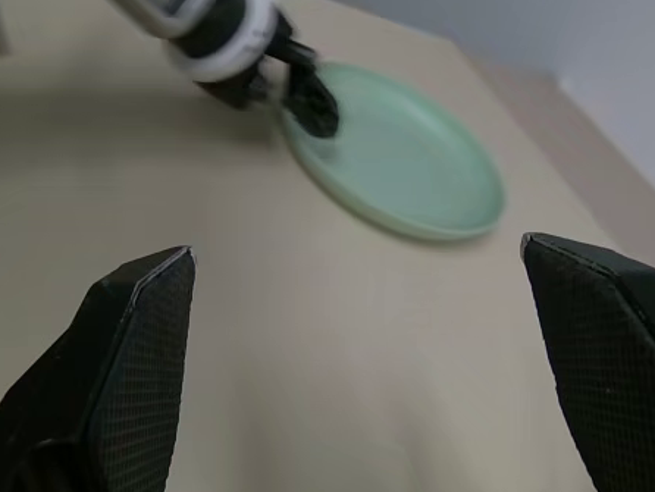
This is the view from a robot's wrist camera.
Question: Out of pixel (109, 485) and pixel (425, 166), which one is the farther away?
Answer: Pixel (425, 166).

Question: What's the depth to pixel (113, 439)? In cm, please. No need to be exact.
Answer: 6 cm.

Question: depth from camera for pixel (298, 197)
In cm, please. No need to be exact.
Answer: 36 cm.

Question: Estimate the distance from the camera to pixel (317, 91). In cm, please. No need to be exact.
Answer: 37 cm.

Question: Which is closer to where the photo was taken from, pixel (579, 118) or pixel (638, 384)?
Answer: Pixel (638, 384).

